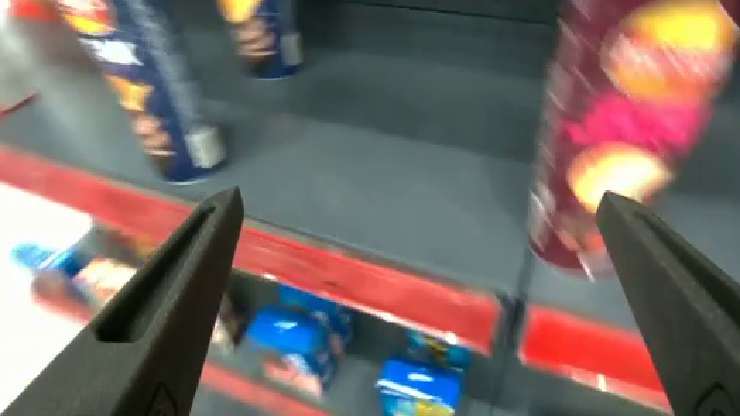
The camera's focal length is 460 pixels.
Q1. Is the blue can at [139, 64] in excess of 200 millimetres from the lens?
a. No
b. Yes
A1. b. Yes

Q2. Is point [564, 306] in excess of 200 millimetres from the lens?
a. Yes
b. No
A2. a. Yes

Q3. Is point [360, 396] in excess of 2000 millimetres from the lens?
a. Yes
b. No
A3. b. No

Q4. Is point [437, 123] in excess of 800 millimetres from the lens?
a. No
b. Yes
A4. a. No

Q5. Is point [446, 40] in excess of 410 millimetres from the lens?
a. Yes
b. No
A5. a. Yes

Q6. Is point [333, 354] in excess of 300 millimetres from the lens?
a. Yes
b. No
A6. a. Yes

